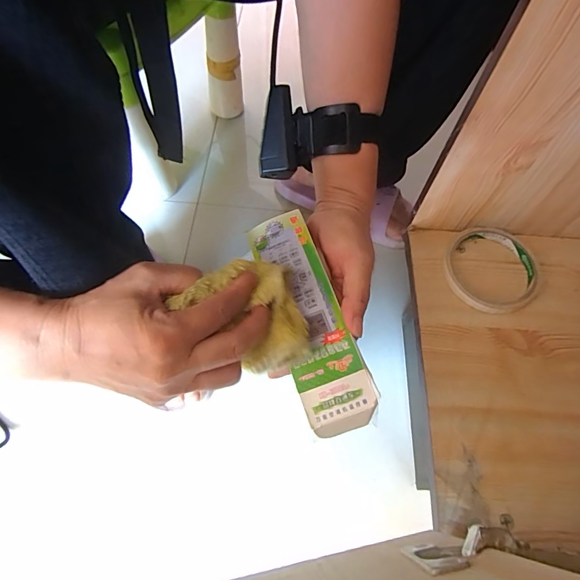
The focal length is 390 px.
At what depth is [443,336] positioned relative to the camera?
0.340m

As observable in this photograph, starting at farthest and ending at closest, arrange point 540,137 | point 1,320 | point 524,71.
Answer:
1. point 540,137
2. point 524,71
3. point 1,320

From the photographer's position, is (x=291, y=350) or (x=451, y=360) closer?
(x=291, y=350)

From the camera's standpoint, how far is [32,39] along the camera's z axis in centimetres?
17.0

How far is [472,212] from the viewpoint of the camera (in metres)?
0.366

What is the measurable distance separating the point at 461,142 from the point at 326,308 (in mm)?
166

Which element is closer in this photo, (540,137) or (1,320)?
(1,320)

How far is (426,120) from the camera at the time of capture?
17.14 inches

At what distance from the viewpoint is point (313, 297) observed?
0.927 feet

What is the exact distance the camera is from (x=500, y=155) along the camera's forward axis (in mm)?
307

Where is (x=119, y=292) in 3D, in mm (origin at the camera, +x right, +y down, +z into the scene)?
(-100, 1, 228)

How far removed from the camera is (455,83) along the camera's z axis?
0.393m

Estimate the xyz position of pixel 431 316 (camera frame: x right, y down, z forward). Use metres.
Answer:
(0.127, 0.024, 0.349)

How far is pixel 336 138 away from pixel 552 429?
0.288m

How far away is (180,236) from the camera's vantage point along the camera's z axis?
650 mm

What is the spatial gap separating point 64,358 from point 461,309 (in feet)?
1.037

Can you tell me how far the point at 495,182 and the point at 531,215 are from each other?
6.8 centimetres

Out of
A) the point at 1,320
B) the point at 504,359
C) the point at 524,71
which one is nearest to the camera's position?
the point at 1,320

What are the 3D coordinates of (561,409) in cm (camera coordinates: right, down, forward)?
(22.2, 9.8, 31.7)

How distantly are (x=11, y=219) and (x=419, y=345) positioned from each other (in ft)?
0.991

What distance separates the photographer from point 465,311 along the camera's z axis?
1.160ft

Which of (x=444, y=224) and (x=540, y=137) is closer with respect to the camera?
(x=540, y=137)

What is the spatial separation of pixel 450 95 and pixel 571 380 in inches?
11.69
